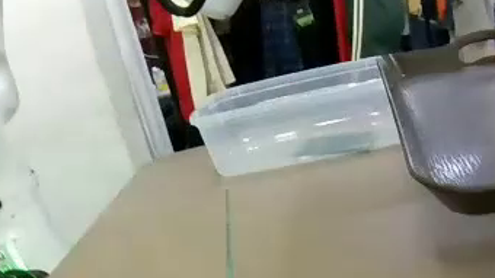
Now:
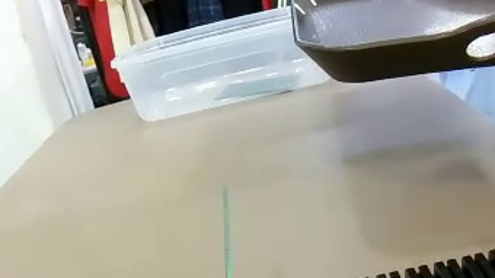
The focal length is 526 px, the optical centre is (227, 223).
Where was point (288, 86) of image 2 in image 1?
[366, 146]
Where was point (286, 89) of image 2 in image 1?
[363, 149]
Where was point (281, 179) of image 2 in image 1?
[358, 269]
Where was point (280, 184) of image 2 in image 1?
[357, 274]
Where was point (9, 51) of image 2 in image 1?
[83, 79]
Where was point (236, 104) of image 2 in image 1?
[313, 163]
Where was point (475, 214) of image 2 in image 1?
out of view
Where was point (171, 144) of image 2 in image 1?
[248, 210]
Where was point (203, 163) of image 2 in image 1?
[281, 239]
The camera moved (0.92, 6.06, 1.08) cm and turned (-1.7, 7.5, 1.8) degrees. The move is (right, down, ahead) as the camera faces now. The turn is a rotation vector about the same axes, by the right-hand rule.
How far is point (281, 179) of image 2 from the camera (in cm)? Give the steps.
In image 1: (358, 269)
Lens distortion: small
Corrected for the turn = (358, 269) rotated by (1.7, -7.5, -1.8) degrees = (288, 249)
Disparity in y = 249 - 179 = 70 px
Pixels from centre = 249 - 223 = 26 px
Depth = (focal length * move down - pixels from centre * move ahead) / disparity = (526 * 6.06 - 26 * 1.08) / 70 = (3187.56 - 28.08) / 70 = 3159.48 / 70 = 45.1 cm
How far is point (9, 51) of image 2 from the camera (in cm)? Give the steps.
In image 1: (83, 79)
Lens distortion: too large to triangulate
Estimated depth: about 174.1 cm
